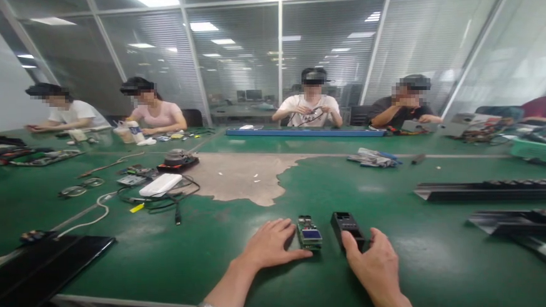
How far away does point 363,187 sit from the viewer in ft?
2.201

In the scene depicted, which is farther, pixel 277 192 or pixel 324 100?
pixel 324 100

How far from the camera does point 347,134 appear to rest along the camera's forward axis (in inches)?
58.09

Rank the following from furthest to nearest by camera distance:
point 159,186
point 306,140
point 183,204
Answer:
point 306,140 → point 159,186 → point 183,204

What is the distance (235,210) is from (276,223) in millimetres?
140

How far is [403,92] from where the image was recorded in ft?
5.571

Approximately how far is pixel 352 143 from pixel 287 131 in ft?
1.832

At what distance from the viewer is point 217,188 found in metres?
0.665

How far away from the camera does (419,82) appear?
1.774 metres

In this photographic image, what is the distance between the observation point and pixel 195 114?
7.414 ft

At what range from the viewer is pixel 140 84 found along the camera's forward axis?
1.702 meters

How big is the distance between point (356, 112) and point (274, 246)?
2.407m

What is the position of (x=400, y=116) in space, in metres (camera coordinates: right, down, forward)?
(1.139, -0.425, 1.822)

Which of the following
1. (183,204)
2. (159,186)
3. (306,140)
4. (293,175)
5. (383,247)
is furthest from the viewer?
(306,140)

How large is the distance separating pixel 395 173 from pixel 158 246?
907 millimetres

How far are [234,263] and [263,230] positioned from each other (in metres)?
0.108

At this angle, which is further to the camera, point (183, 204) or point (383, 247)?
point (183, 204)

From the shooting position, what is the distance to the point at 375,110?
1.870 meters

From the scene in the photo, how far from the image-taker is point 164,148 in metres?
1.330

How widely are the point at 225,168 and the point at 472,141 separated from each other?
1521 mm

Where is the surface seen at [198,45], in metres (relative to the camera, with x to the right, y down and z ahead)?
(-2.450, -4.645, 6.965)

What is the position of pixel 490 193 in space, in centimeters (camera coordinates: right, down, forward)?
(63.7, 15.3, 56.2)

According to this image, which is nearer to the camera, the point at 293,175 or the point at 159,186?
the point at 159,186
